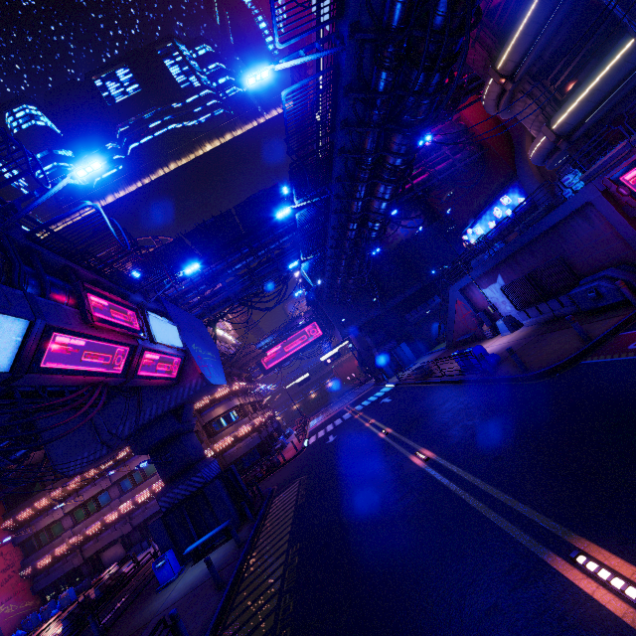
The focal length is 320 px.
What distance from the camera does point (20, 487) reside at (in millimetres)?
31594

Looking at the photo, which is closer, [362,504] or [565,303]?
[362,504]

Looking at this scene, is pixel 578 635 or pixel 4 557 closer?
pixel 578 635

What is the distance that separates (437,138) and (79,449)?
38.7 metres

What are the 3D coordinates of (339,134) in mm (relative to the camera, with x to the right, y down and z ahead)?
(898, -7707, 13367)

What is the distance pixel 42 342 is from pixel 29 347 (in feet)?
1.50

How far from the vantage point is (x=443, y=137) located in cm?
3177

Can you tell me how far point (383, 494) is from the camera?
10.5 meters

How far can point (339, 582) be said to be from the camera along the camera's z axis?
7500 mm

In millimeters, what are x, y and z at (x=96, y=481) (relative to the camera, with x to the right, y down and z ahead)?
(-22000, 16265, 31641)

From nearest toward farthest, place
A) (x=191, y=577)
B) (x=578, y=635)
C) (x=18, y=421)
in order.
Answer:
(x=578, y=635)
(x=18, y=421)
(x=191, y=577)

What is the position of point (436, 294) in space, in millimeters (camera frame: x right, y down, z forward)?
(15859, -3119, 42469)

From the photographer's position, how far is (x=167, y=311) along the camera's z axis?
61.7 ft

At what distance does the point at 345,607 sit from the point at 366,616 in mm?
754

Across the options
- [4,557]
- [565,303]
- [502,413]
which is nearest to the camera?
[502,413]

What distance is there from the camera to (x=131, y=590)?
19.3m

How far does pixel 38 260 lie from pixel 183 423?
1246 cm

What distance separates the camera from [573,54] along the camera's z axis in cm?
1584

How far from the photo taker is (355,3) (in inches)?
349

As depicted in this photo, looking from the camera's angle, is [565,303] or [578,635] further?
[565,303]

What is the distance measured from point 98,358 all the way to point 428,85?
14.6 metres

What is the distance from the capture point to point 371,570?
7.20 meters

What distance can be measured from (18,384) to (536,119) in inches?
1069
